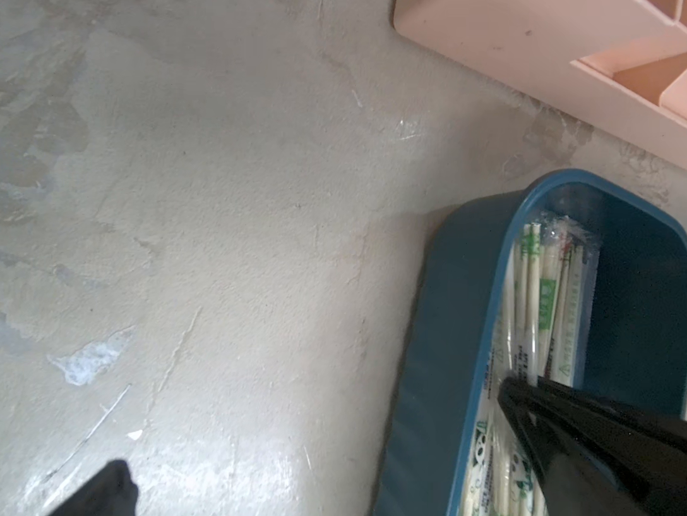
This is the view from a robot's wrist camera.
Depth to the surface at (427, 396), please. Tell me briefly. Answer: Roughly 19.5 cm from the viewpoint.
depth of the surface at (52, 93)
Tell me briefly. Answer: Its depth is about 15.8 cm.
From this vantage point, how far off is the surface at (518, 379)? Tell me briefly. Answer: 23.0 cm, roughly.
